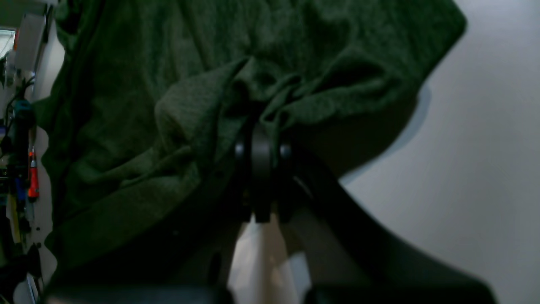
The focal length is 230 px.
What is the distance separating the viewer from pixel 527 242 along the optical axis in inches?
2.99

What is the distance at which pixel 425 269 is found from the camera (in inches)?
1.95

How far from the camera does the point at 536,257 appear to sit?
0.245 ft

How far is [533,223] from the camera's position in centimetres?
7.5

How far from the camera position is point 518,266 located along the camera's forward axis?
0.077 metres
